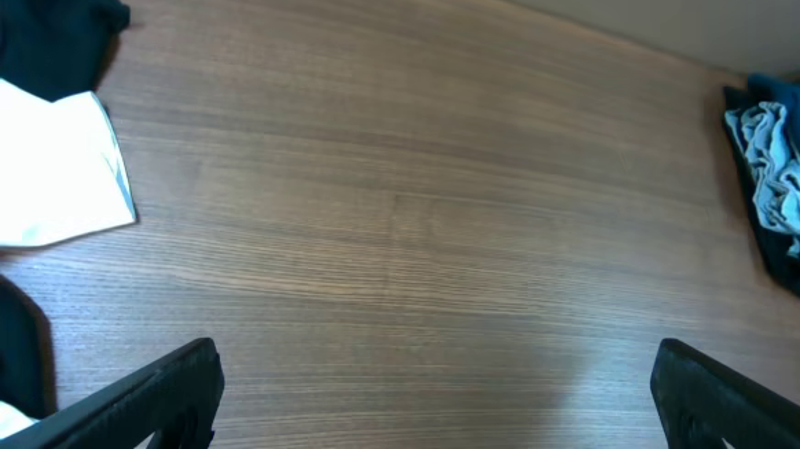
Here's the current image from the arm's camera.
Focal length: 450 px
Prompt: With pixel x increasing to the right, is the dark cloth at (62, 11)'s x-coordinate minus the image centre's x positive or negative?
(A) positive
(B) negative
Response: (B)

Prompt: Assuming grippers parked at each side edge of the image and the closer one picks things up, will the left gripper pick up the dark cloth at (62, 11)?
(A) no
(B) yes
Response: (B)

